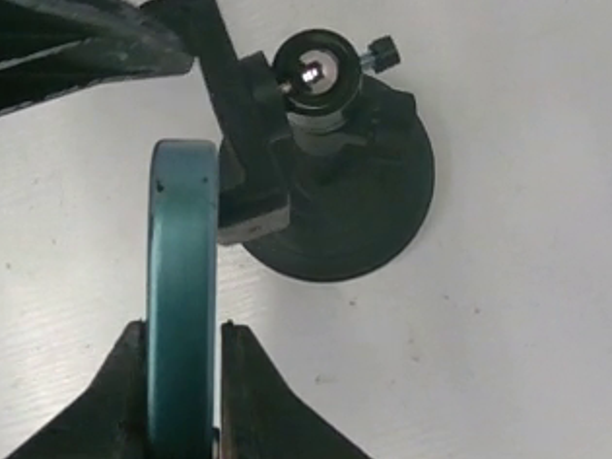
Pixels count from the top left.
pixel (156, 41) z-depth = 237mm.
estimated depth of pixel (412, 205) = 433mm.
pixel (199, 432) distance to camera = 93mm.
